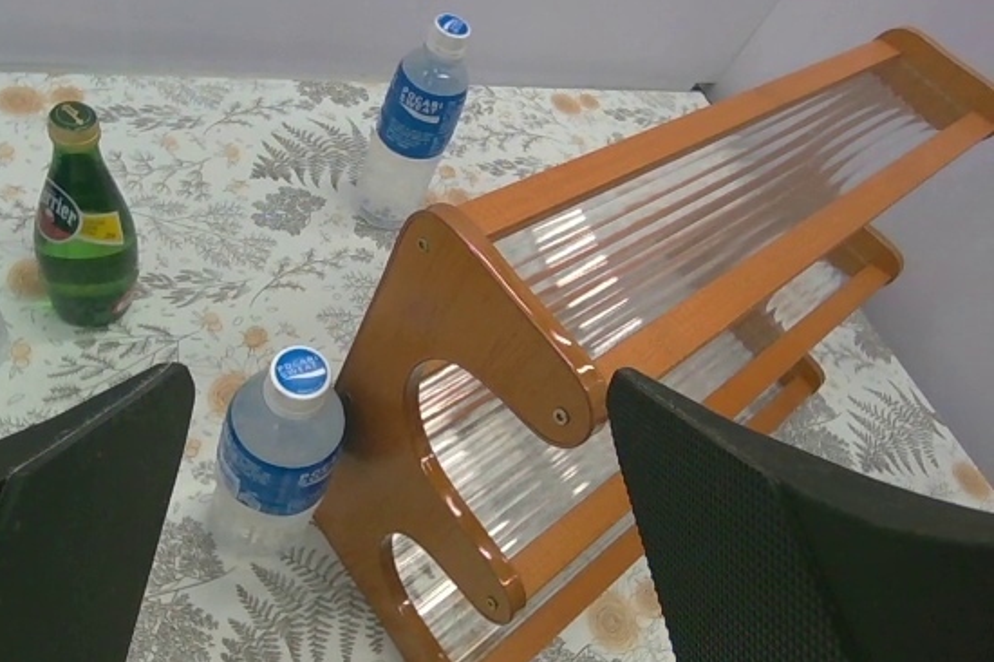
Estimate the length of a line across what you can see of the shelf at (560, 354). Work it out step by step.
True span ≈ 57.0 cm
Edge pixels: (342, 560), (908, 29)
Span in the image = √((908 - 342)² + (560 - 29)²) = 776 px
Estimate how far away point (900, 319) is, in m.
0.817
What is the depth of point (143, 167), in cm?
64.2
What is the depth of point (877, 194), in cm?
40.0
